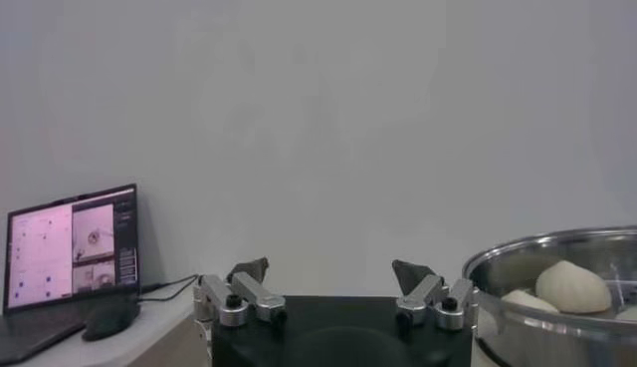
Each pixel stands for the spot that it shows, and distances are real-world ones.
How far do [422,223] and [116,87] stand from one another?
786 mm

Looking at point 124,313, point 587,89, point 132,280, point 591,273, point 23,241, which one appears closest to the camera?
point 591,273

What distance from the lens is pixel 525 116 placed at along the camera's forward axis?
63.3cm

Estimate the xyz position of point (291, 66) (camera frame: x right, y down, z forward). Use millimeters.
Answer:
(-63, -259, 718)

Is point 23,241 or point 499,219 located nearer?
point 499,219

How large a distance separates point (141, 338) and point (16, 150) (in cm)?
72.9

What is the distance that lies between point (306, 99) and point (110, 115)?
0.492 meters

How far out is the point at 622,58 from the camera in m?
0.598

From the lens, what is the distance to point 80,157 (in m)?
0.816

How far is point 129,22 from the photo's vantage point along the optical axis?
782mm

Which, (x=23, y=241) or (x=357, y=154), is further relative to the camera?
(x=23, y=241)

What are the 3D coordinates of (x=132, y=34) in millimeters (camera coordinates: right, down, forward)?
(-452, -362, 783)

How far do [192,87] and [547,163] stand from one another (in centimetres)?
77.2

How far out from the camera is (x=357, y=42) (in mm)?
690

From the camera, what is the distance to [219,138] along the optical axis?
0.751 metres

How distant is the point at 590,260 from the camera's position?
0.442 metres

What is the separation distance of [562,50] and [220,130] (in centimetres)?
71.7

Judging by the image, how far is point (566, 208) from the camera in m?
0.623

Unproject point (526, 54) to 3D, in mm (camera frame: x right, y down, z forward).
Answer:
(401, -253, 631)

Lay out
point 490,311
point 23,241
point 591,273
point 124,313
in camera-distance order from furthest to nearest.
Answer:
point 23,241 > point 124,313 > point 591,273 > point 490,311

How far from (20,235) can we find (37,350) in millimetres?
458

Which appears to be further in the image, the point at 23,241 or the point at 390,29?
the point at 23,241

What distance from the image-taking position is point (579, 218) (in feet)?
2.031
